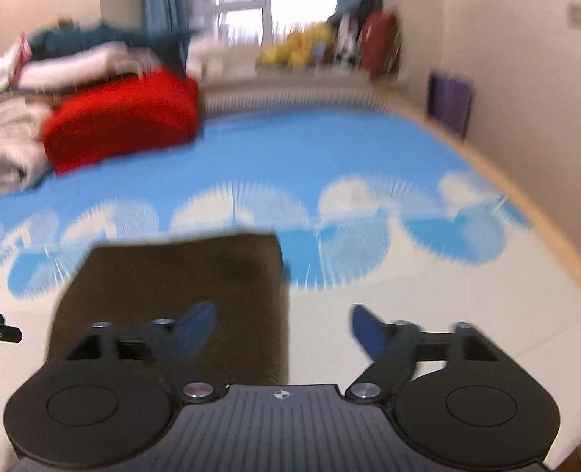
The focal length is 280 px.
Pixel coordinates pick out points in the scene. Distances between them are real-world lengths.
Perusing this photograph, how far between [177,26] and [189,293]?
6.273 feet

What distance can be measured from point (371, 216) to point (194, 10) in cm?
209.8

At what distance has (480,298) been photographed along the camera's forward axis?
37.0 cm

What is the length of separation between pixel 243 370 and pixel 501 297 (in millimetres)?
413

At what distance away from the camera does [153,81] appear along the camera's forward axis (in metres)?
0.791

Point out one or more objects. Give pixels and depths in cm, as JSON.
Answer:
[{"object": "purple box", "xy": [450, 101], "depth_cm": 100.9}]

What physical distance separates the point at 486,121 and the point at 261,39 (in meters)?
1.660

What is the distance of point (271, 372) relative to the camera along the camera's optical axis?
265 millimetres

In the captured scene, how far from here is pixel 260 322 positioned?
0.311m

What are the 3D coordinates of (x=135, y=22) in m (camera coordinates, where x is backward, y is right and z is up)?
(-1.220, -0.975, 1.378)

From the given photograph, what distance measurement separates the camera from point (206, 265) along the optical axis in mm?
368

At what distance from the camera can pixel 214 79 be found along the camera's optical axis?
3.831 feet

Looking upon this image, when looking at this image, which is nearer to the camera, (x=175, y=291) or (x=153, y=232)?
(x=175, y=291)

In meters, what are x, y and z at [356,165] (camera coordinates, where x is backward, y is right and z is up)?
(-0.714, 0.171, 0.185)

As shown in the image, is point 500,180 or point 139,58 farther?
point 139,58

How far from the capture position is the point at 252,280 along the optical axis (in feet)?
1.148

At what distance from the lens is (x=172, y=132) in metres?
0.809
